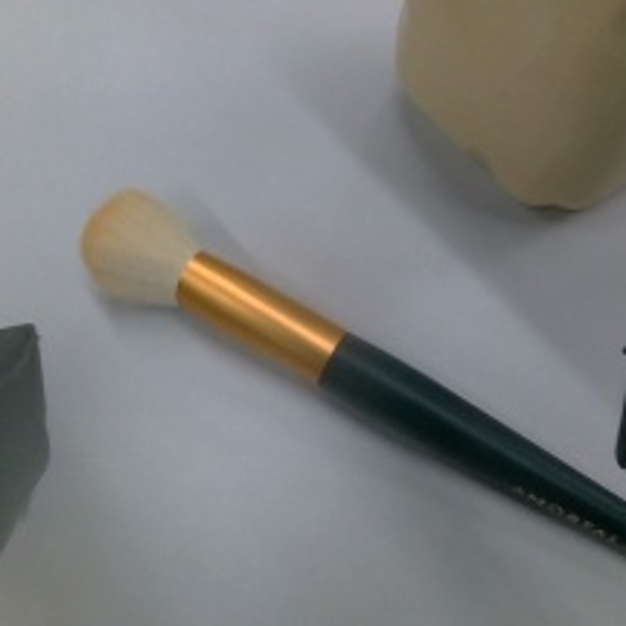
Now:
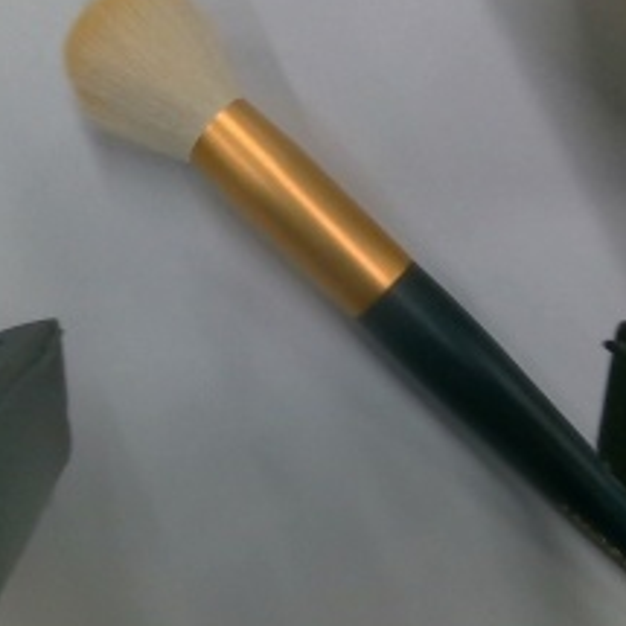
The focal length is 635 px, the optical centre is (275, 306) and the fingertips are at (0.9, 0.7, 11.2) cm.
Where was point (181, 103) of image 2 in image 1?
[163, 261]
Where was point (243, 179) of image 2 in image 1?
[214, 302]
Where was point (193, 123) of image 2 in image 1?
[173, 273]
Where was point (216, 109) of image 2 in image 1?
[187, 259]
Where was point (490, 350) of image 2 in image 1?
[435, 389]
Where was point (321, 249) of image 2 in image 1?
[279, 339]
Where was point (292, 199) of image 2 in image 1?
[252, 308]
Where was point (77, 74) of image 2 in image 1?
[90, 258]
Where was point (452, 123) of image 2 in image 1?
[357, 240]
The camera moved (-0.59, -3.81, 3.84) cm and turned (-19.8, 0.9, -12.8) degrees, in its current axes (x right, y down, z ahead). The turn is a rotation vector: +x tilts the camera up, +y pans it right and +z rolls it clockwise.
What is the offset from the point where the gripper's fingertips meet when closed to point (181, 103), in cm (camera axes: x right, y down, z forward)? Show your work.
Same point in image 1: (163, 261)
Lens distortion: small
With the camera's turn undone = (163, 261) rotated by (19.8, -0.9, 12.8) degrees = (182, -2)
Disparity in y = -2 - 103 = -105 px
Pixels from centre = -2 - 306 = -308 px
Depth = (focal length * move down - pixels from centre * move ahead) / disparity = (635 * (-3.81) - (-308) * 3.84) / (-105) = (-2419.35 - (-1182.72)) / (-105) = -1236.63 / (-105) = 11.8 cm
Right of the camera = (x - centre x) * depth / focal length = (181 - 275) * 11.8 / 635 = -1.7 cm
Down from the camera = (y - centre y) * depth / focal length = (103 - 306) * 11.8 / 635 = -3.8 cm
From the fingertips = (right, down, depth) - fingertips = (-1.7, -3.8, 11.8) - (0.9, 0.7, 11.2) = (-2.6, -4.5, 0.6) cm
Would closing now pinch that exact spot? no
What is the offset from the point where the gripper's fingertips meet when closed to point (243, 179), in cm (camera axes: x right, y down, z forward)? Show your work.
Same point in image 1: (214, 302)
Lens distortion: small
With the camera's turn undone = (214, 302) rotated by (19.8, -0.9, 12.8) degrees = (228, 58)
Disparity in y = 58 - 179 = -121 px
Pixels from centre = 58 - 306 = -248 px
Depth = (focal length * move down - pixels from centre * move ahead) / disparity = (635 * (-3.81) - (-248) * 3.84) / (-121) = (-2419.35 - (-952.32)) / (-121) = -1467.03 / (-121) = 12.1 cm
Right of the camera = (x - centre x) * depth / focal length = (243 - 275) * 12.1 / 635 = -0.6 cm
Down from the camera = (y - centre y) * depth / focal length = (179 - 306) * 12.1 / 635 = -2.4 cm
From the fingertips = (right, down, depth) - fingertips = (-0.6, -2.4, 12.1) - (0.9, 0.7, 11.2) = (-1.5, -3.1, 0.9) cm
Would closing now pinch that exact spot? no
